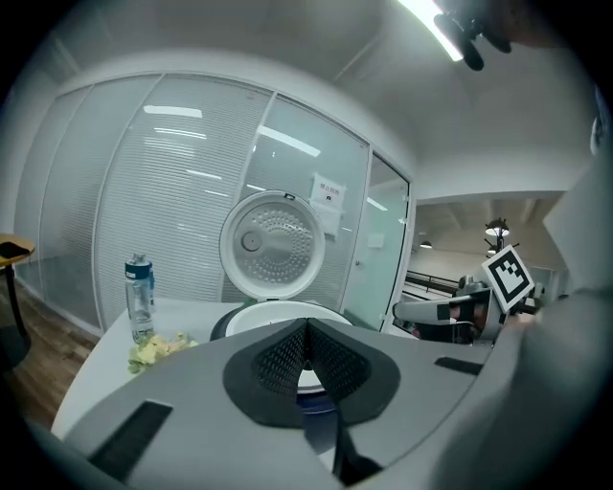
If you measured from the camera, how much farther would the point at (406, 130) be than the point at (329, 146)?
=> about 0.38 m
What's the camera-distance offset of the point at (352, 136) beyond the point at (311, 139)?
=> about 0.23 m
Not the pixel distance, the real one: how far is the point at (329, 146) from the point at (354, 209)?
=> about 0.67 m
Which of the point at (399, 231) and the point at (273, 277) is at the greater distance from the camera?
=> the point at (399, 231)
